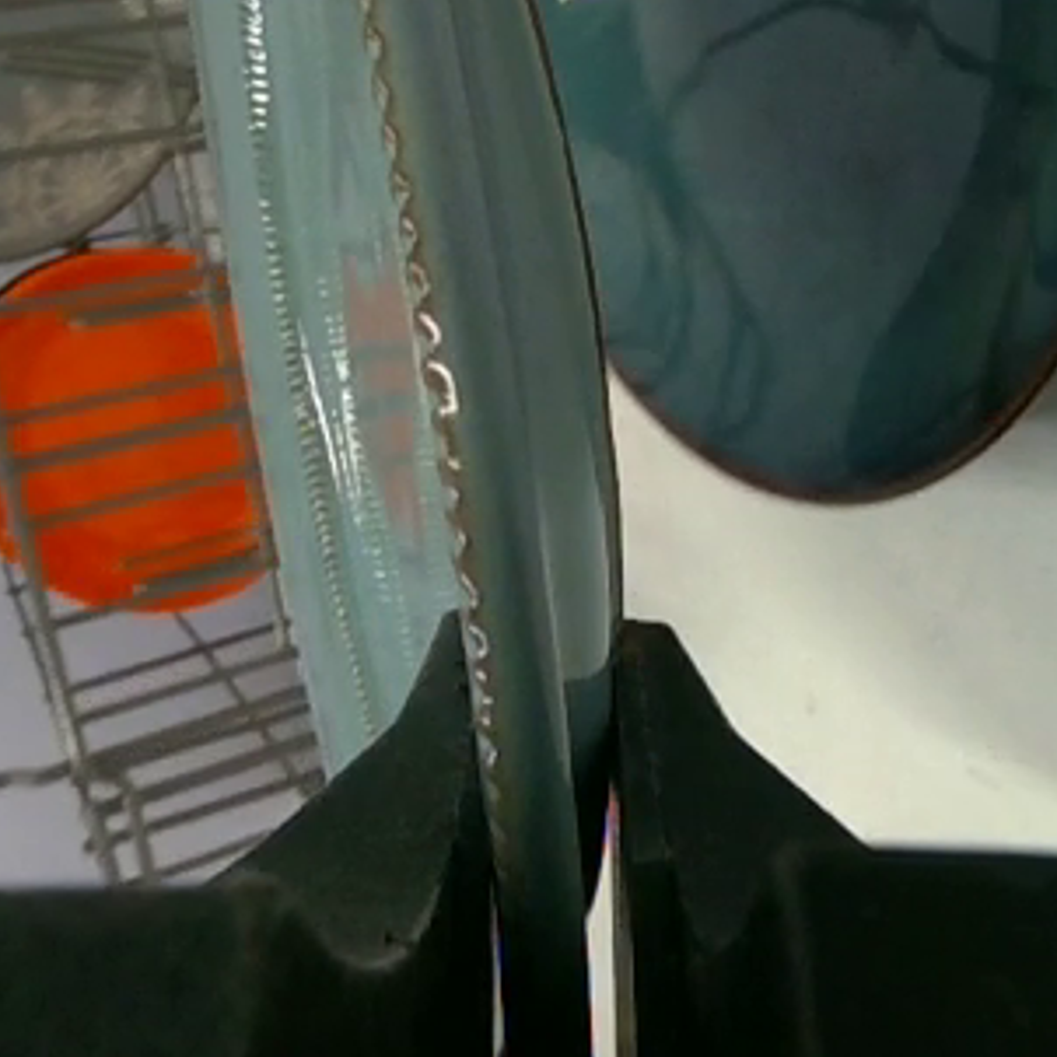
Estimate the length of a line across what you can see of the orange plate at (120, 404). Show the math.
Real size ≈ 14.8 cm
Edge pixels: (90, 254), (169, 610)
Size in pixels = √((169 - 90)² + (610 - 254)²) = 365 px
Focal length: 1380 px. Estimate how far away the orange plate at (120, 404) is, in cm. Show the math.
Distance from the camera = focal length · real size / size in pixels = 1380 · 14.8 / 365 = 56.0 cm
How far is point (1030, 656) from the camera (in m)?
0.27
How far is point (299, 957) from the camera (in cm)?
4.1
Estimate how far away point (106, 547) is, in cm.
56.3
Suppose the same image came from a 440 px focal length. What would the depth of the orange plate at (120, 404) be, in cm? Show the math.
Distance from the camera = focal length · real size / size in pixels = 440 · 14.8 / 365 = 17.8 cm
